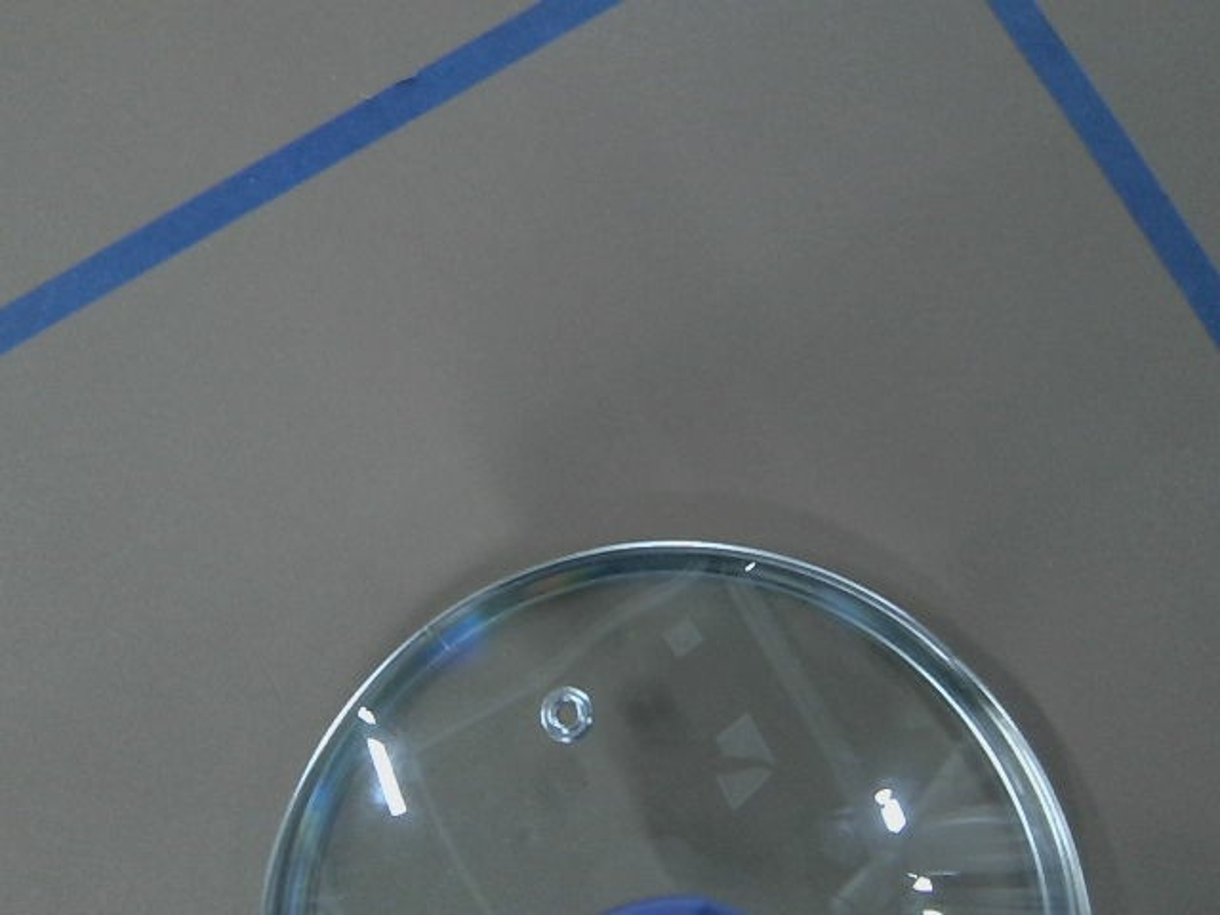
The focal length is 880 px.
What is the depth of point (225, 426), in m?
0.212
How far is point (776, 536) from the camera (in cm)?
21.0
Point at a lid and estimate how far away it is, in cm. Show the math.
Pixel: (658, 729)
Opposite edges: (330, 729), (1015, 729)
Apparent size = 1015 - 330 = 685 px
Actual size ≈ 15.9 cm
Depth = focal length · actual size / apparent size = 880 · 15.9 / 685 = 20.4 cm
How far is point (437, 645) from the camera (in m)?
0.208
